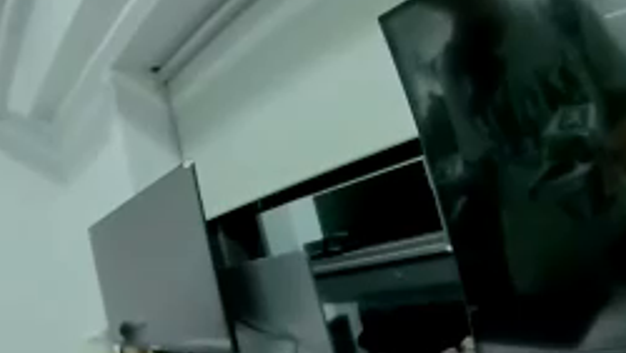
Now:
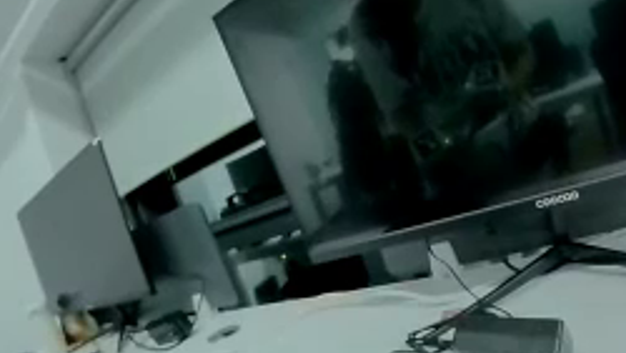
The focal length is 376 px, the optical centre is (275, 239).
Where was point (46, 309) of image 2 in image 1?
[106, 337]
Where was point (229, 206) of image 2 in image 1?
[322, 248]
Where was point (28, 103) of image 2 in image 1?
[115, 112]
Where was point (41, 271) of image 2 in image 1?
[106, 295]
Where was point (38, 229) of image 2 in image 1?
[109, 247]
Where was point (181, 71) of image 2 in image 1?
[279, 95]
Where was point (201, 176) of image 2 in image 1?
[289, 208]
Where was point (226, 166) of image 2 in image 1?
[315, 200]
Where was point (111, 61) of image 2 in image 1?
[206, 75]
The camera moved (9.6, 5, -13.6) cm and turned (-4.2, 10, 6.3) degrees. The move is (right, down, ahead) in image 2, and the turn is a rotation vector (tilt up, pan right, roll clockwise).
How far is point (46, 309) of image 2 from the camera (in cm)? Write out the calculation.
Same point in image 1: (106, 337)
Lens distortion: too large to triangulate
Estimated depth ≈ 103.0 cm
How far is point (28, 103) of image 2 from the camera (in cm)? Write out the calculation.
Same point in image 1: (115, 112)
Lens distortion: too large to triangulate
Estimated depth ≈ 119.2 cm
